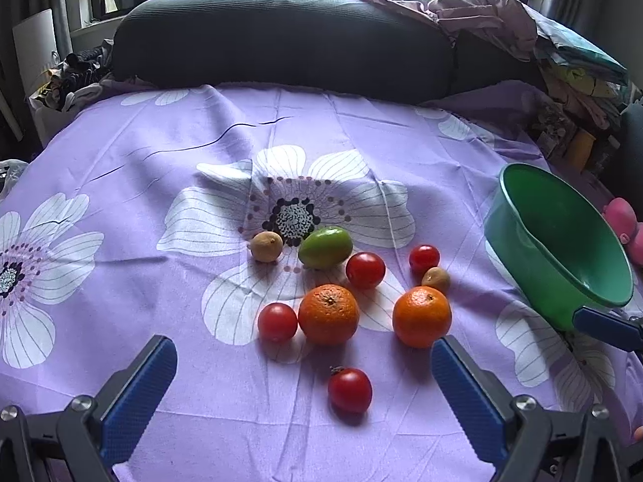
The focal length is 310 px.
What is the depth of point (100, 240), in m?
0.239
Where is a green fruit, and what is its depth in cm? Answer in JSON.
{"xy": [327, 246], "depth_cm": 24.4}
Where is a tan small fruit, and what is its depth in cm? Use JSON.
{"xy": [266, 246], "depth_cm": 24.4}
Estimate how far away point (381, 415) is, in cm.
17.5
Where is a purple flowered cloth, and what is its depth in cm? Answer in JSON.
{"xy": [120, 237], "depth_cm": 24.1}
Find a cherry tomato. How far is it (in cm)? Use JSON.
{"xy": [366, 268], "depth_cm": 23.7}
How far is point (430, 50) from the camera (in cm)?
51.3
